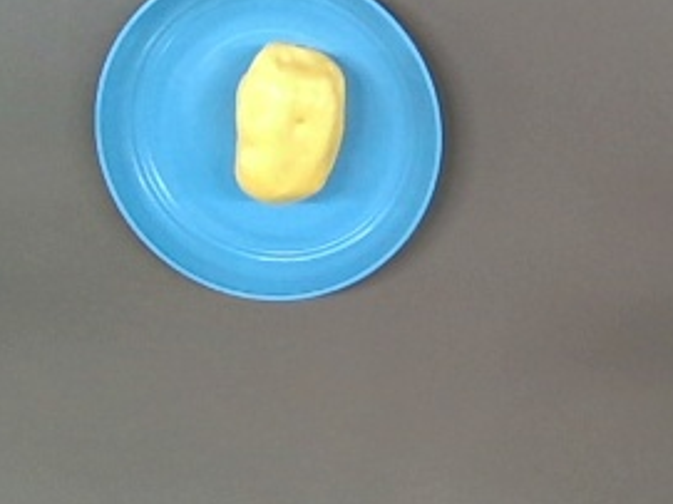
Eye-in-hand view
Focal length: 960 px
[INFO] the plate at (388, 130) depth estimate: 568 millimetres.
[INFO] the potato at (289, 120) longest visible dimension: 85 millimetres.
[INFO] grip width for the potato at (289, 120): 58 millimetres.
